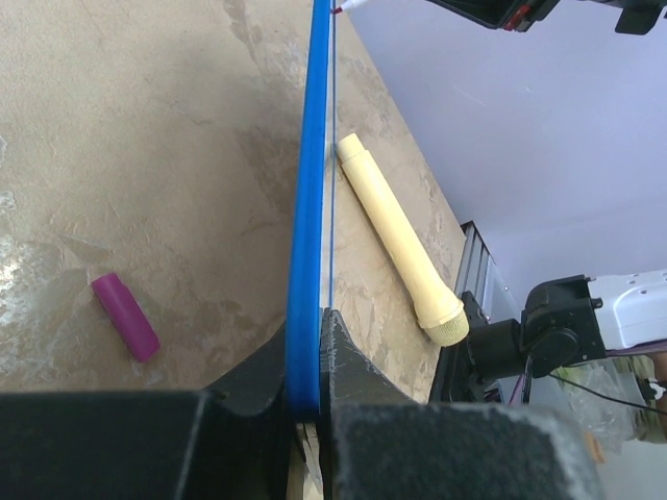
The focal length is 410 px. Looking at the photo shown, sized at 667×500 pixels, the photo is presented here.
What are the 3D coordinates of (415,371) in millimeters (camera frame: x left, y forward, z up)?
(-72, 388, -113)

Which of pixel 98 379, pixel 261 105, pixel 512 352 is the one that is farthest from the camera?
pixel 512 352

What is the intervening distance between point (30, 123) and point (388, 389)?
200 millimetres

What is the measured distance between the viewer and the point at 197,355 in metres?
0.208

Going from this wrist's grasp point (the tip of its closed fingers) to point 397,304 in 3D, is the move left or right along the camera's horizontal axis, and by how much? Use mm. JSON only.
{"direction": "right", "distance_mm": 65}

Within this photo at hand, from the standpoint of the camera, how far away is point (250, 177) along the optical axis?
0.289 m

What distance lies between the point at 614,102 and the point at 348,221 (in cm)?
44.8

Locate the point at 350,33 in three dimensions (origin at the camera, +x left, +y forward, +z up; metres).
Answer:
(-0.015, 0.563, 0.307)

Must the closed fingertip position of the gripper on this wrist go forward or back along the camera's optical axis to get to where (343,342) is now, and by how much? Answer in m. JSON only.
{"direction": "back", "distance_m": 0.040}

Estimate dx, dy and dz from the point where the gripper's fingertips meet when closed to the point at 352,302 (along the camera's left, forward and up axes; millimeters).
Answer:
(-19, 195, -17)

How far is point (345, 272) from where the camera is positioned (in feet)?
1.144

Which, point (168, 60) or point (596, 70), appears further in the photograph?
point (596, 70)

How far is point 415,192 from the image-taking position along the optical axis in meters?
0.555

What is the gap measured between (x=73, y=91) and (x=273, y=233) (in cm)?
14.0

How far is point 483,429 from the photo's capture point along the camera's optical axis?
0.105 feet

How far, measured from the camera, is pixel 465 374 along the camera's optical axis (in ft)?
1.445

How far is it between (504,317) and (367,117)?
0.400 m

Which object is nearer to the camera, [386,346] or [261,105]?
[261,105]

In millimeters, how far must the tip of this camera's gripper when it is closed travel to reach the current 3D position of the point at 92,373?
100

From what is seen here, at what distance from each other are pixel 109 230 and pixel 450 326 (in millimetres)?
312

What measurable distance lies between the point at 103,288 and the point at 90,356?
29 millimetres

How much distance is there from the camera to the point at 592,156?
597mm

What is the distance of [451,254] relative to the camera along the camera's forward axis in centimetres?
58.6

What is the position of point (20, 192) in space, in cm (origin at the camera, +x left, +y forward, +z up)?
(13.4, 16.9, 2.6)

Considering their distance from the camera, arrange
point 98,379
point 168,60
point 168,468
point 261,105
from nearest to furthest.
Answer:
point 168,468 < point 98,379 < point 168,60 < point 261,105

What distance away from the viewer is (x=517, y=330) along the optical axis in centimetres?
44.5

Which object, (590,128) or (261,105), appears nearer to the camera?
(261,105)
